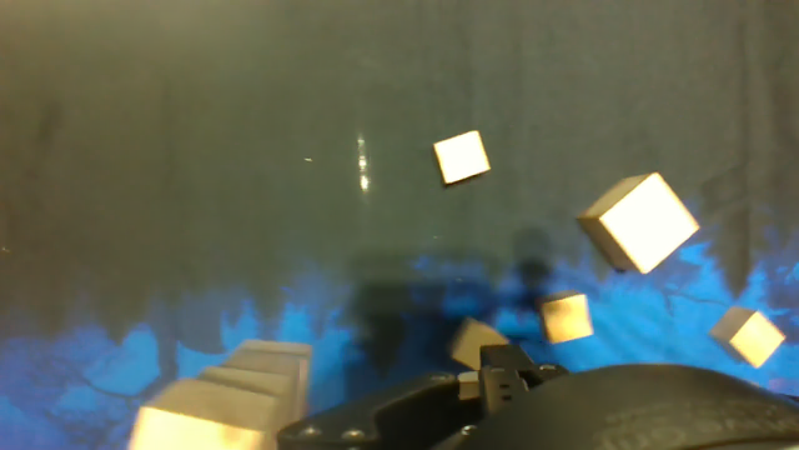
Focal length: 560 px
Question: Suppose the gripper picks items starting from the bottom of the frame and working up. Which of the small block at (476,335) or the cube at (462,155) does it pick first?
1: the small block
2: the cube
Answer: 1: the small block

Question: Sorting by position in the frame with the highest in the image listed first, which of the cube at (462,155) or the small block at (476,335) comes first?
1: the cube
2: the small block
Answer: 1: the cube

